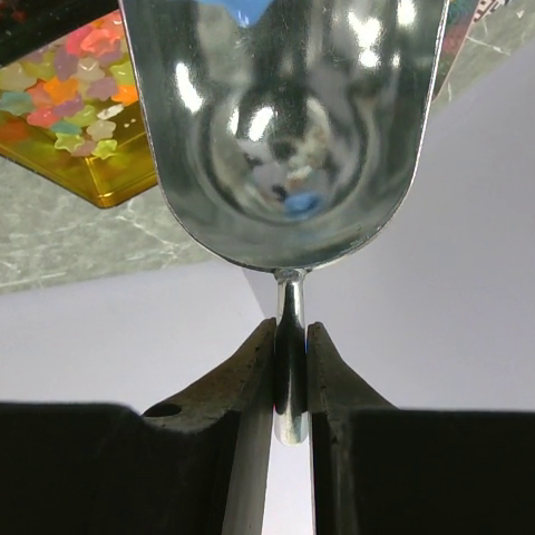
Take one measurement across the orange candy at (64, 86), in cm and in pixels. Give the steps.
Real size: about 1.9 cm
Opposite edges: (51, 95), (75, 79)
Size in pixels = sqrt((75 - 51)^2 + (95 - 79)^2) = 29 px
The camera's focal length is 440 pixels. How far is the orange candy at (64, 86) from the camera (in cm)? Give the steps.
Depth = focal length * real size / size in pixels = 440 * 1.9 / 29 = 28.8 cm
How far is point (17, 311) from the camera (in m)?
0.591
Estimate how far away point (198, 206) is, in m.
0.113
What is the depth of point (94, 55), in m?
0.269
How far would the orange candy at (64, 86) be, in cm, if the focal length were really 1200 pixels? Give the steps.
Depth = focal length * real size / size in pixels = 1200 * 1.9 / 29 = 78.6 cm
